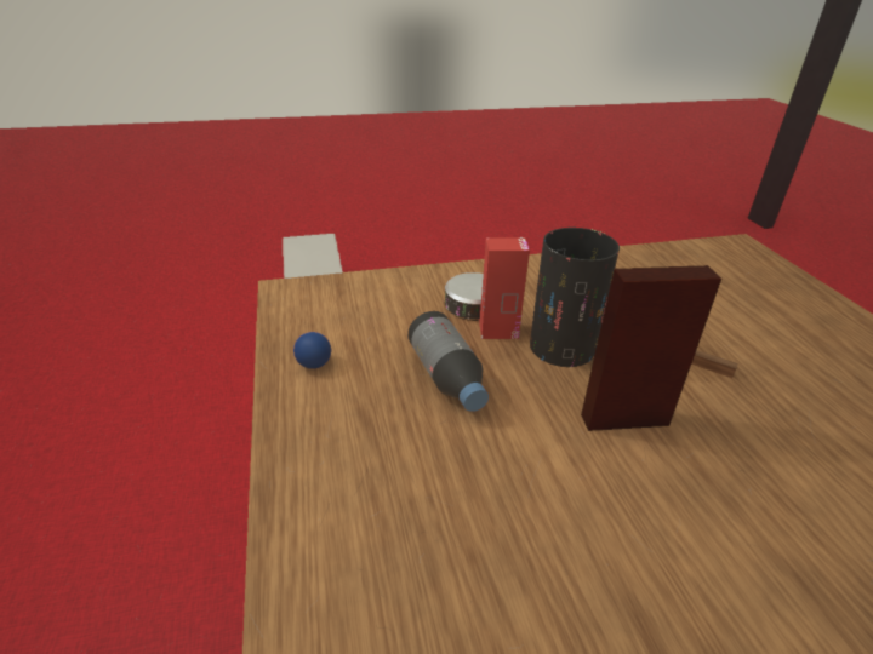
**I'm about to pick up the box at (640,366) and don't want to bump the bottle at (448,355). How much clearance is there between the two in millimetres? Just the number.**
108

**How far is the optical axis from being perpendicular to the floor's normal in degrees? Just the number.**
35

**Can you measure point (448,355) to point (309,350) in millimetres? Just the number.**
169

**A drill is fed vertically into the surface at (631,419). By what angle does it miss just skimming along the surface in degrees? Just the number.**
0

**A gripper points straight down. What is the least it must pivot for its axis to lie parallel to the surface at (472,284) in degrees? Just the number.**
90

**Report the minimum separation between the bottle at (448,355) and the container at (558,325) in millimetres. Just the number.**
96

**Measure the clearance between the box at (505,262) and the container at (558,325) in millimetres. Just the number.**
14

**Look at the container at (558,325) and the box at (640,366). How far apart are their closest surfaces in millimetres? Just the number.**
86

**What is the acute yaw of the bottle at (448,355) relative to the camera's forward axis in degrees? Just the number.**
23

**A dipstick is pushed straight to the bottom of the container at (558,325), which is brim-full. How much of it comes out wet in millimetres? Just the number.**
151

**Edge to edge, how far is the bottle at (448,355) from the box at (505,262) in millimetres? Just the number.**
45

